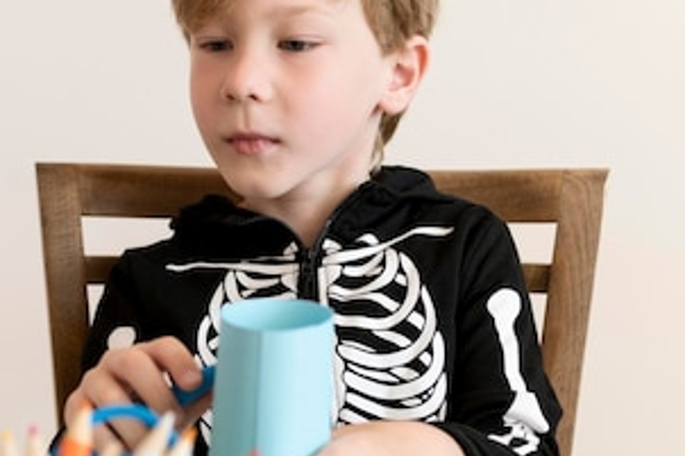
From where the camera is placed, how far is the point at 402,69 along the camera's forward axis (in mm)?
1152

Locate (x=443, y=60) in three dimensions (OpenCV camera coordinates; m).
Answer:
(0.14, -0.23, 1.66)

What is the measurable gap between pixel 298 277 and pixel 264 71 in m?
0.19

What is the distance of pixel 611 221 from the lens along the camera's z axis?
1681 millimetres

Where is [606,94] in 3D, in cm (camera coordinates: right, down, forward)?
(35, -18, 166)

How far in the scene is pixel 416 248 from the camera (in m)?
1.08

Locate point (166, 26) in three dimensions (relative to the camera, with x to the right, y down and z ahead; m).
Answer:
(-0.25, -0.29, 1.70)

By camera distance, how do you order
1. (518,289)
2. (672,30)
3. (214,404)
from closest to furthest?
(214,404) < (518,289) < (672,30)

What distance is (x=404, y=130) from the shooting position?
1.68 metres

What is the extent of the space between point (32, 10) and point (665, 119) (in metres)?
0.91

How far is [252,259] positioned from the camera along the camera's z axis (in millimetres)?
1098

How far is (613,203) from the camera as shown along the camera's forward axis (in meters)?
1.68

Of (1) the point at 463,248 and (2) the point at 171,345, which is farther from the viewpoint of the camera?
(1) the point at 463,248

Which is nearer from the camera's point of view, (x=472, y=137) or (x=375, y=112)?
(x=375, y=112)

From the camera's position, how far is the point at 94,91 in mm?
1730

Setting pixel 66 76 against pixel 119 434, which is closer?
pixel 119 434

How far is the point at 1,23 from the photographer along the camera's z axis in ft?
5.70

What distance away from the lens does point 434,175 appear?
1.15m

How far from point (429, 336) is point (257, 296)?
6.2 inches

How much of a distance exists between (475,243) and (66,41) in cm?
88

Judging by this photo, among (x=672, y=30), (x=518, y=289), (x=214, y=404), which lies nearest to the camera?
(x=214, y=404)

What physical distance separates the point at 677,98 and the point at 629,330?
32 cm

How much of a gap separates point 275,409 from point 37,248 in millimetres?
1245
